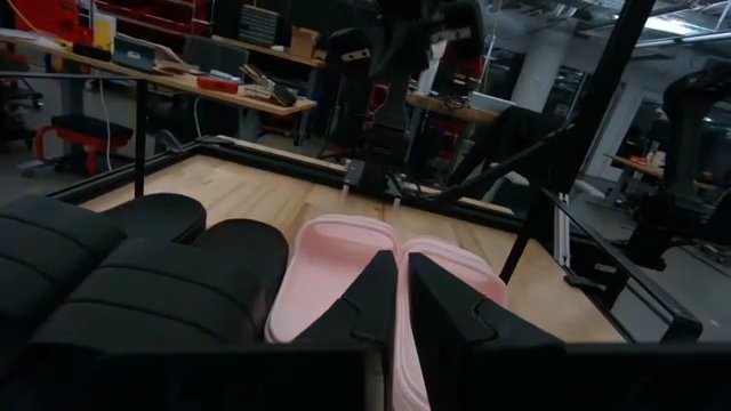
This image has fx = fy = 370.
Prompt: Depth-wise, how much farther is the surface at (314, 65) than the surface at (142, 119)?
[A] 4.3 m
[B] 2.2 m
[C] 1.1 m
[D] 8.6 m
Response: A

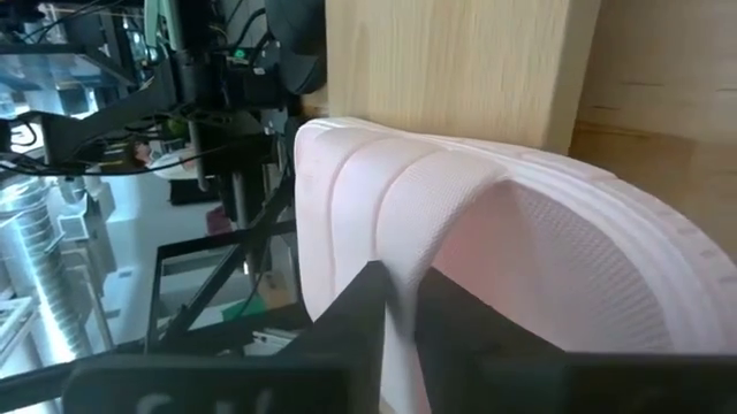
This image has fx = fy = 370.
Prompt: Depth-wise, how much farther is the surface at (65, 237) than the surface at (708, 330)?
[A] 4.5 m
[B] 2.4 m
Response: A

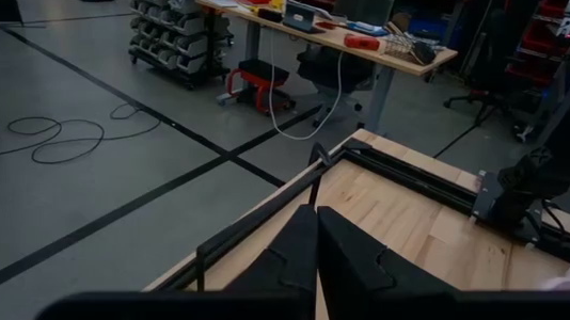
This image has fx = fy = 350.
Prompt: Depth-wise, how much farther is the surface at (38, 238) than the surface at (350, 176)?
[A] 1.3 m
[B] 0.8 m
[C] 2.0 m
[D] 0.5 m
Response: B

